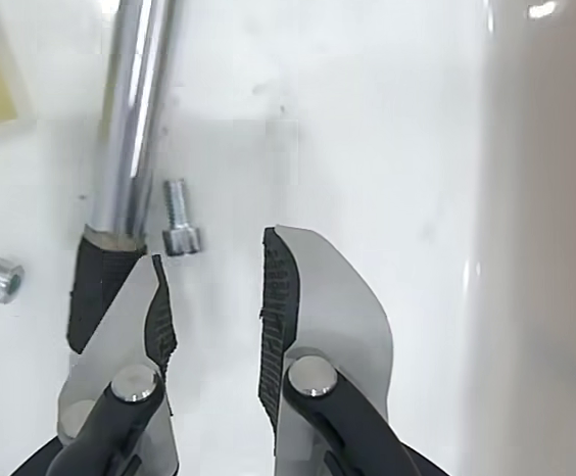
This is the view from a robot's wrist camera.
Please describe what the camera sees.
An open gripper with two grey jaws and black ridged pads reaches in over a glossy white surface. A shiny metal rod with a black end lies on the left, with small metal hardware near it. Part of something yellow shows at the left edge.
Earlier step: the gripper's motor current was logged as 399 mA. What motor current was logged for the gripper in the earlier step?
The gripper's motor current was logged as 399 mA.
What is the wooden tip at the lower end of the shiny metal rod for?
The tip is black, not wooden.
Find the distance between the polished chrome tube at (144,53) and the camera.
I'd estimate 12.9 cm.
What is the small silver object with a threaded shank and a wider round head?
A socket-head screw.
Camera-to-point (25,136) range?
Roughly 13.0 cm.
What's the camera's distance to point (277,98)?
Roughly 14.2 cm.
